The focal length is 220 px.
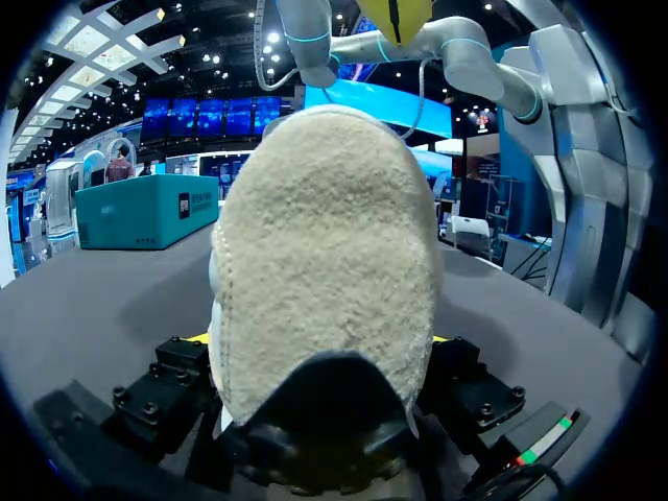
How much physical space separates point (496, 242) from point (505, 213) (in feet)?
1.024

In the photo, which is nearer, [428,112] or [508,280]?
[508,280]

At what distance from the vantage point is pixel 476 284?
250 mm

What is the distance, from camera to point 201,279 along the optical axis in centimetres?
23.4

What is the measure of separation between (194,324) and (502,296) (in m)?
0.337

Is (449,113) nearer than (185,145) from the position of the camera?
Yes

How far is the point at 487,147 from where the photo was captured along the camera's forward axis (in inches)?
109.54

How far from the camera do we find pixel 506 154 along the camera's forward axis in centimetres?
151.0

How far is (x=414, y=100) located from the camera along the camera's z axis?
2.078m

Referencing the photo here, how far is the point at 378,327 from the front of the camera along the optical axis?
0.166ft

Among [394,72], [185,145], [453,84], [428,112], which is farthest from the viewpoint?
[185,145]

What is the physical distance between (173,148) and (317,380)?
21.155 feet

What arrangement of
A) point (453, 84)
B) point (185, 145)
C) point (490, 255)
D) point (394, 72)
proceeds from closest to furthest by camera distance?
1. point (453, 84)
2. point (490, 255)
3. point (394, 72)
4. point (185, 145)

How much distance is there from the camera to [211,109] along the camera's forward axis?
428.7cm

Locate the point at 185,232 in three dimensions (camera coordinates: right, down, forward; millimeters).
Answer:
(-316, -40, 418)

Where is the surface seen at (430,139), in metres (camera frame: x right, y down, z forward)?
(1.382, -1.486, 2.467)

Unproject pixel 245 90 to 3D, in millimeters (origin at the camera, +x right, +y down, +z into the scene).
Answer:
(-2132, -4166, 4362)

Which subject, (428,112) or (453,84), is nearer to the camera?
(453,84)

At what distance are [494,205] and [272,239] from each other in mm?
2541

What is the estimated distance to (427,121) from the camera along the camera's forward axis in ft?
7.171

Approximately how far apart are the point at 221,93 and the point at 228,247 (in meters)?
6.446

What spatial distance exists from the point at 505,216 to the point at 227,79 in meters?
6.431

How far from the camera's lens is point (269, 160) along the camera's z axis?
0.178 feet
